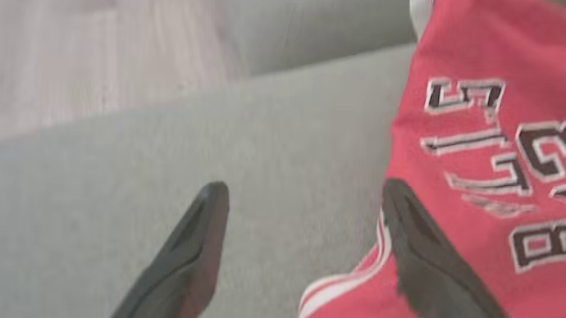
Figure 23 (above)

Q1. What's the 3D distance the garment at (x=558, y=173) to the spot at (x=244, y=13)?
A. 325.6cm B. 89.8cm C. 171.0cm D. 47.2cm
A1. D

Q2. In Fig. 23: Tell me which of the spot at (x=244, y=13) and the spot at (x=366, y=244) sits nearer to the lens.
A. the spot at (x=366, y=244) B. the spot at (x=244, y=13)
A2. A

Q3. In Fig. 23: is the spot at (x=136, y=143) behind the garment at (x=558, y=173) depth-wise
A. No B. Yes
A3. B

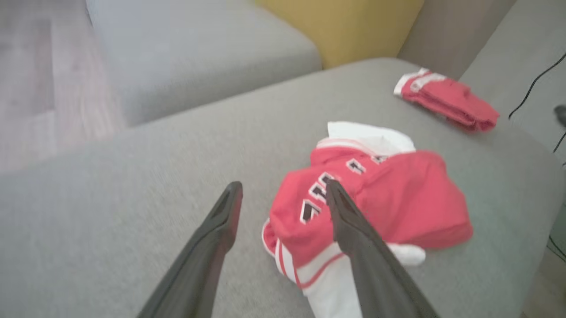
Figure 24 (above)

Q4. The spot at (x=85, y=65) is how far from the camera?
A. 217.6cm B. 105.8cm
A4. B

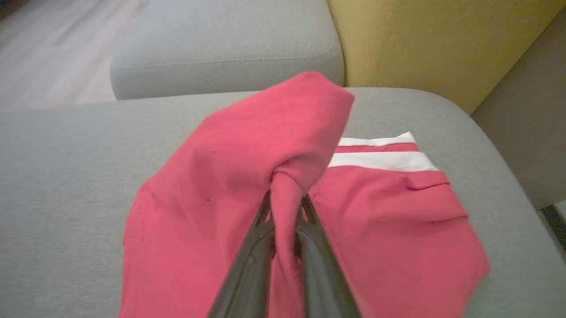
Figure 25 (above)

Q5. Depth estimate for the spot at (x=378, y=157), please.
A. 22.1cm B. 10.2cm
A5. A

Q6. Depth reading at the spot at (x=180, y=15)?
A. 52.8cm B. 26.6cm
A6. A

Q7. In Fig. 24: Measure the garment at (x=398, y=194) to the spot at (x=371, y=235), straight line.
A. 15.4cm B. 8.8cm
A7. A

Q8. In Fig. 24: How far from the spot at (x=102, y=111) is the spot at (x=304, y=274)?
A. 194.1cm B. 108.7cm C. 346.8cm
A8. B

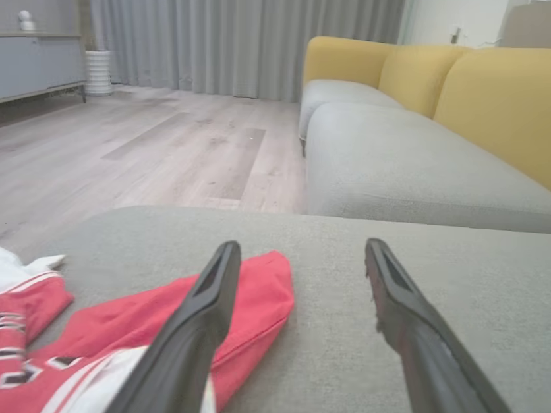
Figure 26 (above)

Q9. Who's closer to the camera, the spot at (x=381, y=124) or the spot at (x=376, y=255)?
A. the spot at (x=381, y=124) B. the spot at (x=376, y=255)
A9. B

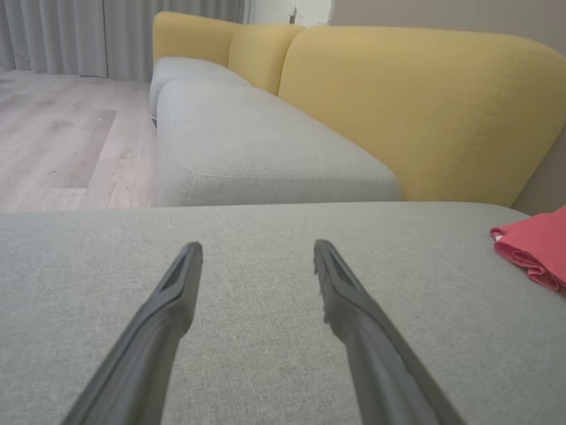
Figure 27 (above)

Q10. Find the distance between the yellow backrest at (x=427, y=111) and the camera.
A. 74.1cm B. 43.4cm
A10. A

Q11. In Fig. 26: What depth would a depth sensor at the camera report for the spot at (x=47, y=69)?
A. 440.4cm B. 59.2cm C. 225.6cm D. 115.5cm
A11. C

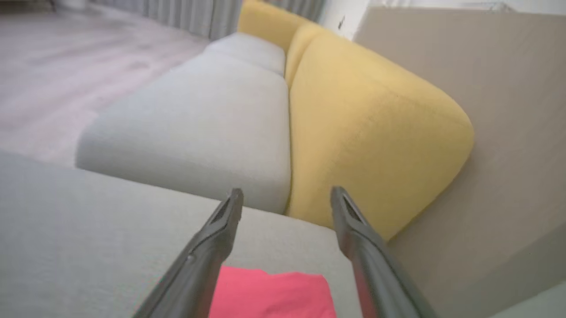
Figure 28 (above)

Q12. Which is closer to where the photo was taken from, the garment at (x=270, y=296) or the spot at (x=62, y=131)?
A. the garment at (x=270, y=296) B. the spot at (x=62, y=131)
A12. A

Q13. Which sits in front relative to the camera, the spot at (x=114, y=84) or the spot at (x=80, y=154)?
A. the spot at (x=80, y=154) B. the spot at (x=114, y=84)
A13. A

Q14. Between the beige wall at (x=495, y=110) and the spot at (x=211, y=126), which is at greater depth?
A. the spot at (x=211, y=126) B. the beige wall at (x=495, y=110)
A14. A

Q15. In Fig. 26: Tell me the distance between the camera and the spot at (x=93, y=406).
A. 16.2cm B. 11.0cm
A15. A

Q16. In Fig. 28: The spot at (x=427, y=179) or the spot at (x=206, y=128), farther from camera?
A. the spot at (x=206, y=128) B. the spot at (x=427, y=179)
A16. A

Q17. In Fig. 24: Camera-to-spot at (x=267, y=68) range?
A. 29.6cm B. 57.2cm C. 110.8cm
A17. B

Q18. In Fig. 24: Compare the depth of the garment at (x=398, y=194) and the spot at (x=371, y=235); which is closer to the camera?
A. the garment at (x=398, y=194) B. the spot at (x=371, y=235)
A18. B

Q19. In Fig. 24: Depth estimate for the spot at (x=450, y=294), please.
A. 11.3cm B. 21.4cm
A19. B

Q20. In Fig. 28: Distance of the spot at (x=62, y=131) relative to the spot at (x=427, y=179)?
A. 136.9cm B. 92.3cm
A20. A

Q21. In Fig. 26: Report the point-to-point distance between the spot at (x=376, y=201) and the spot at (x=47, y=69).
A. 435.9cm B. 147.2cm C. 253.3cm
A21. C

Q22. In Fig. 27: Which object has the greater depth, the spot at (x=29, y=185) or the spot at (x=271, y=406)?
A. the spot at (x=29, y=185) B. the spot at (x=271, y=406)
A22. A

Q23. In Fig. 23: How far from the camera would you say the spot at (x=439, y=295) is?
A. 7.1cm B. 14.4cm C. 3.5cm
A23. A

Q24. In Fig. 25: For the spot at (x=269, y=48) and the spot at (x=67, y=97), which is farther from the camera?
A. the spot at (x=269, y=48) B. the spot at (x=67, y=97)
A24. B

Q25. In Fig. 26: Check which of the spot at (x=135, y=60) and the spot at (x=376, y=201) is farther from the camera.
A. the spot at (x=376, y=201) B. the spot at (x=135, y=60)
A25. B

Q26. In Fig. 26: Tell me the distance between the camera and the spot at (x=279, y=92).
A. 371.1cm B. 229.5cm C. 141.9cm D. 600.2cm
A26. A

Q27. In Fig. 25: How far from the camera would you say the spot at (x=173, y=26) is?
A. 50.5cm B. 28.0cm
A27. A

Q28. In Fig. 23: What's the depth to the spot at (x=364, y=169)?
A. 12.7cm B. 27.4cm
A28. B

